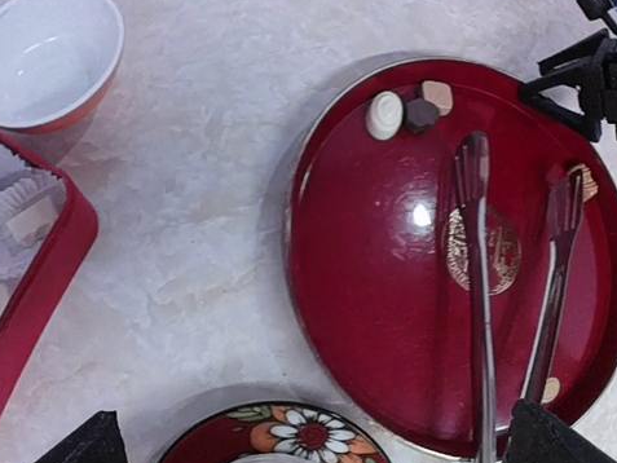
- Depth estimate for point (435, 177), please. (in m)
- 0.328 m.
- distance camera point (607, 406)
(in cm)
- 31.0 cm.
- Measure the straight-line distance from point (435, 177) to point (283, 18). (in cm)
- 17.7 cm.
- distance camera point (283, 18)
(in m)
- 0.346 m.
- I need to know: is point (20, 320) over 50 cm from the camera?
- No.
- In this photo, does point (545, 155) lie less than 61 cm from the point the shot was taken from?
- Yes.
